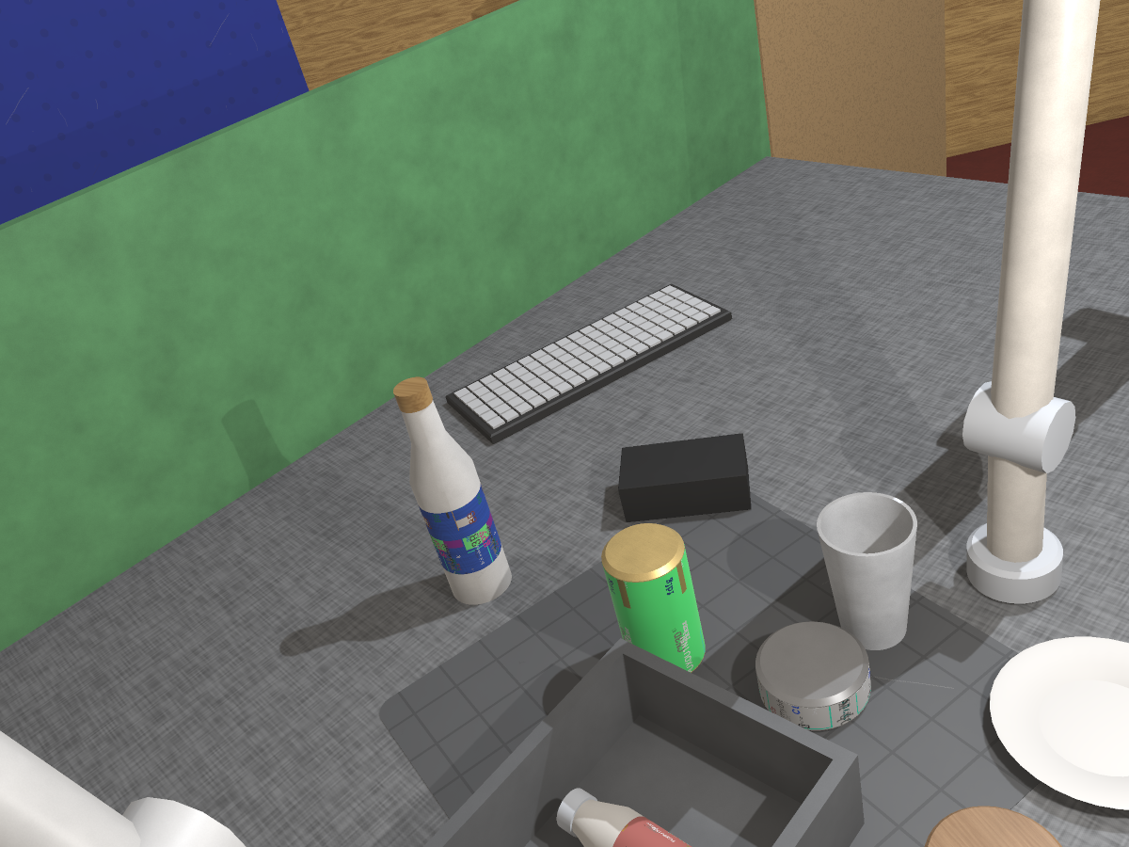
Out of the box at (684,478) and pixel (894,583), the one further from the camera is the box at (684,478).
In camera coordinates, the bottle at (452,501) has a depth of 88.0cm.
The actual distance between the can at (814,675) and the box at (684,478) is close to 26.4cm.
The range from the camera to the can at (814,675) is 74.9cm.
Pixel (1003,464) has a depth from the camera of 74.9cm.
Seen from the camera, pixel (871,616) lies at a depth of 77.2cm.
The straight-line distance between pixel (1042,9) and the bottle at (452,501) is 57.4cm.
